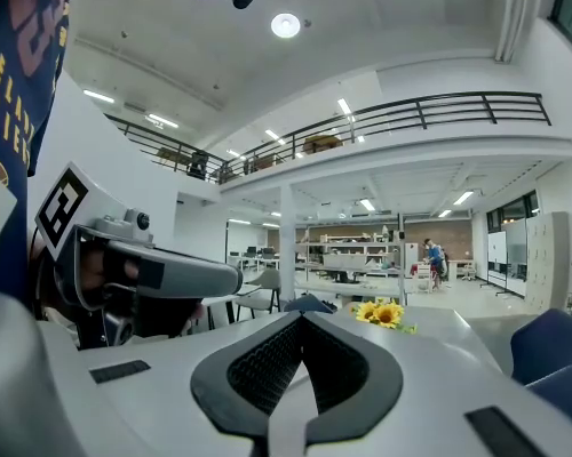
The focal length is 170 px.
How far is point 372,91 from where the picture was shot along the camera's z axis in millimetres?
3818

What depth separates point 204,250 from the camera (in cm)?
558.1

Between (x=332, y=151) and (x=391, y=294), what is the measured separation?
2593 mm

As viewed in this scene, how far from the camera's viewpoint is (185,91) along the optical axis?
14.135ft

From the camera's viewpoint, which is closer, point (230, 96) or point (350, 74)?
point (350, 74)

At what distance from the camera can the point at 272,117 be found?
18.277ft

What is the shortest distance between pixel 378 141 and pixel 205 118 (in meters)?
6.278

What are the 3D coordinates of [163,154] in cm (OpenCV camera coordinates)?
(-332.2, -195.0, 394.6)

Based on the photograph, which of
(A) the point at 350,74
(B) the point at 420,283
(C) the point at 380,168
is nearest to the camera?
(C) the point at 380,168

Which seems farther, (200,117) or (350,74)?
(200,117)

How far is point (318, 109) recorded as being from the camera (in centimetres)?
499.7

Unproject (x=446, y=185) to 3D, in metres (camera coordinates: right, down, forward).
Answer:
(3.862, -1.052, 3.101)

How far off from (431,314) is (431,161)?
8.133ft

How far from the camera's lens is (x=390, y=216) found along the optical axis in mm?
2337

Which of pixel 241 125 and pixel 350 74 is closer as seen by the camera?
pixel 350 74

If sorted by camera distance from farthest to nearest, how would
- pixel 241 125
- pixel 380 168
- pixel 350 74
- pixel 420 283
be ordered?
pixel 241 125 > pixel 420 283 > pixel 350 74 > pixel 380 168

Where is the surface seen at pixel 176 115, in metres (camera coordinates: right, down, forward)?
(-4.261, -4.267, 5.394)

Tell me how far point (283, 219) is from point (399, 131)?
2.788 m

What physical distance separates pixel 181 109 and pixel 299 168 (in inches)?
217.36

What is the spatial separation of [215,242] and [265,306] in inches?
186.49

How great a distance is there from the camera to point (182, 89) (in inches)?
165.48

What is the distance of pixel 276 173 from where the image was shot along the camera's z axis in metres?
3.569

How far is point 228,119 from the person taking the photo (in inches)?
208.71
